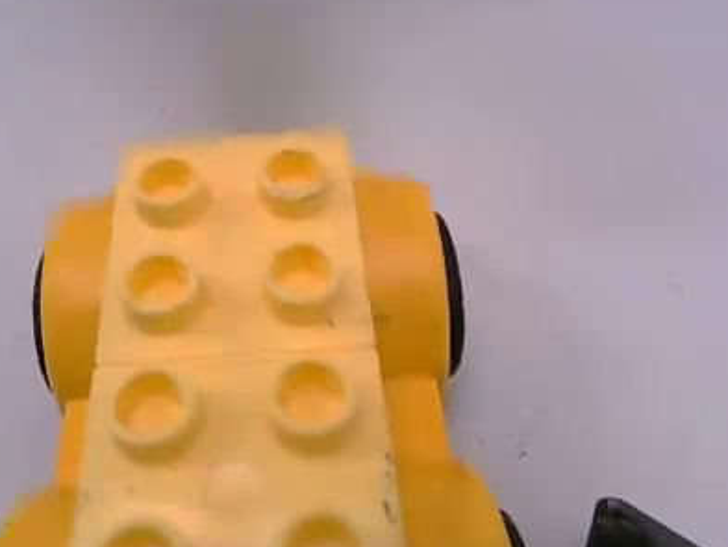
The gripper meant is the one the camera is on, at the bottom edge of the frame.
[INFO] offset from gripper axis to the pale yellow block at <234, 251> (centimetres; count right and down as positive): [-1, -4]
